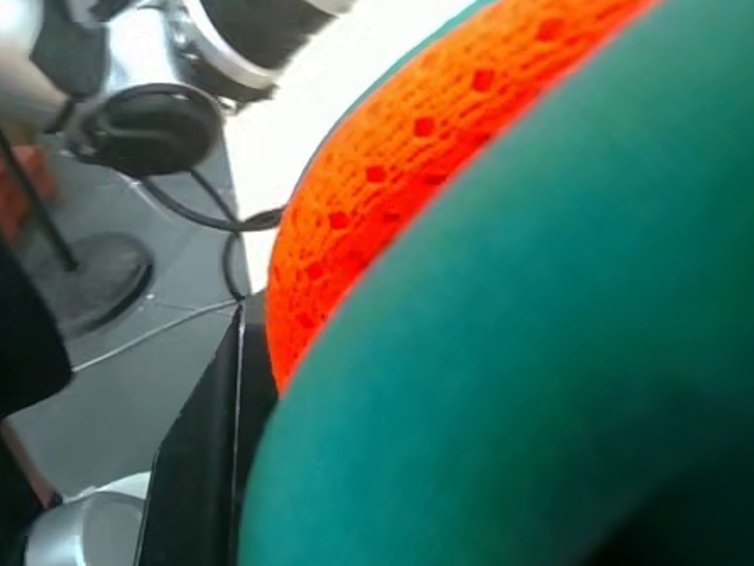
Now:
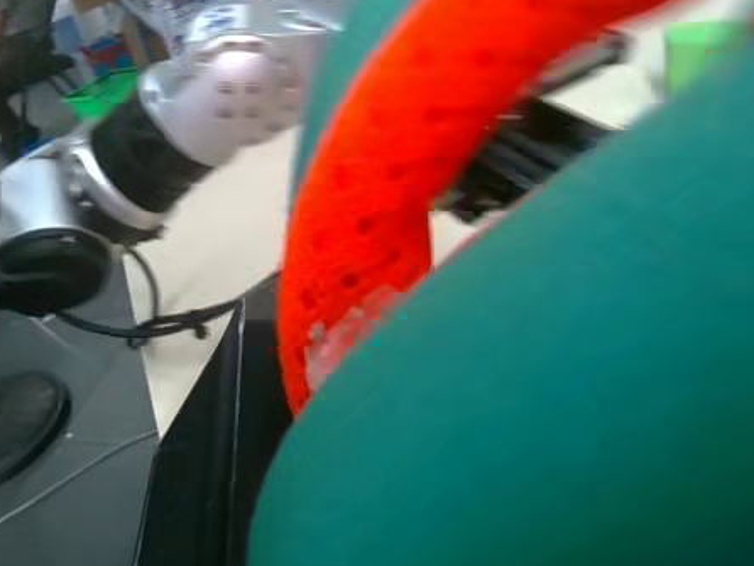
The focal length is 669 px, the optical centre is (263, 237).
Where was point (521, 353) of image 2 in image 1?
on the gripper
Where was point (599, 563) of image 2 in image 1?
on the gripper
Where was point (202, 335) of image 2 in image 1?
hidden
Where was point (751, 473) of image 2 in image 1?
on the gripper
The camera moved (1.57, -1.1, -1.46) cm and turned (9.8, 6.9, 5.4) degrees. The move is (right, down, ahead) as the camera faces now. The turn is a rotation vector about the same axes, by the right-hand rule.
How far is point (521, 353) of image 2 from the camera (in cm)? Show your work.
Same point in image 1: it moves with the camera, so can't triangulate
Depth ≈ 5.2 cm
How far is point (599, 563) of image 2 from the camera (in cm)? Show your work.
Same point in image 1: it moves with the camera, so can't triangulate
Depth ≈ 5.2 cm
